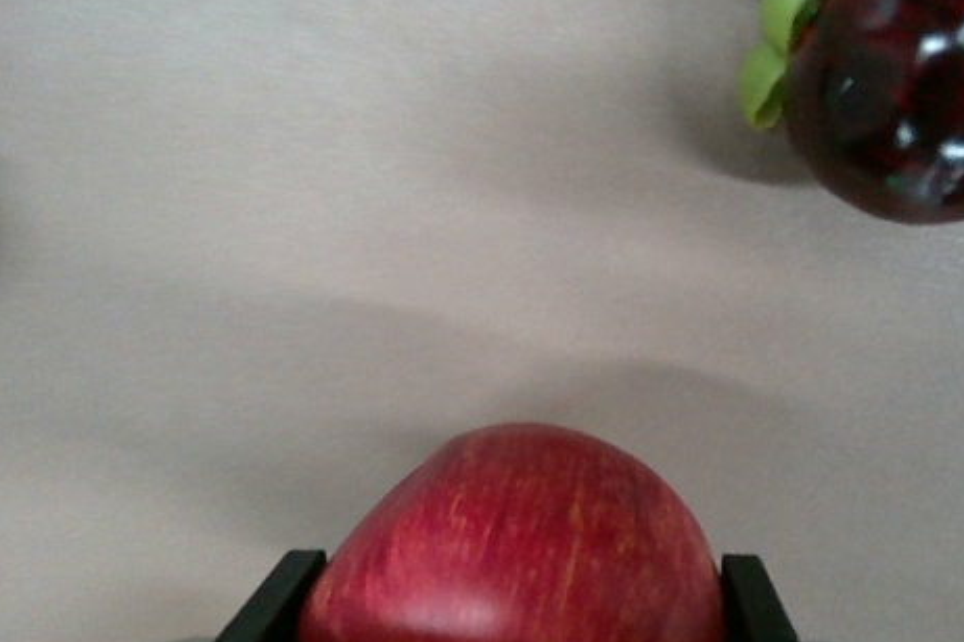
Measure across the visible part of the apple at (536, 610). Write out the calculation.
Actual size ≈ 6.3 cm
Edges: (304, 610), (722, 610)
Apparent size = 722 − 304 = 418 px
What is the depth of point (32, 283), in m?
0.199
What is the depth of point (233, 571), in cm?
22.0
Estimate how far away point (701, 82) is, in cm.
18.6
